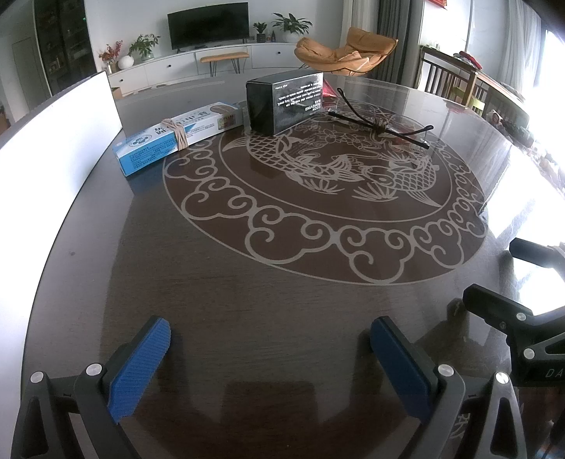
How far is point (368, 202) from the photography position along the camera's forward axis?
18.7 cm

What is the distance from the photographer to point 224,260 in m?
0.146

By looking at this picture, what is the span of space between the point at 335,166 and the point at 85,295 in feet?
0.764

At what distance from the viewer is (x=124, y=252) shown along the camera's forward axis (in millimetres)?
146

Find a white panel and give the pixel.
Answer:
(40,168)

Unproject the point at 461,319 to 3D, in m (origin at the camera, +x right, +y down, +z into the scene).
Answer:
(0.122, 0.057, 0.121)

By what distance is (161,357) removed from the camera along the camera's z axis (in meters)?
0.095

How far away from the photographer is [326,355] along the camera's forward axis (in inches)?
4.34

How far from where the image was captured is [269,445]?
0.257ft

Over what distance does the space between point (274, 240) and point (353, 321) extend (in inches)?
2.81

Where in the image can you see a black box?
(285, 102)

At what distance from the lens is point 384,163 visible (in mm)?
231

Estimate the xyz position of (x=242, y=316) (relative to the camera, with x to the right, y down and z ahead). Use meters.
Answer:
(-0.022, 0.047, 0.123)

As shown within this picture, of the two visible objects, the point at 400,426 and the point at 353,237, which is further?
the point at 353,237

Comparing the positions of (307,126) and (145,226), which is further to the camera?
(307,126)

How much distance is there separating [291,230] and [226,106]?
7.53 inches

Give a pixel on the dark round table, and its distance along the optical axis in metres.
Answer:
(274, 292), 0.133 metres

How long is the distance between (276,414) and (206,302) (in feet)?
0.236

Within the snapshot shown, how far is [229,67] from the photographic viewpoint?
221.7 centimetres
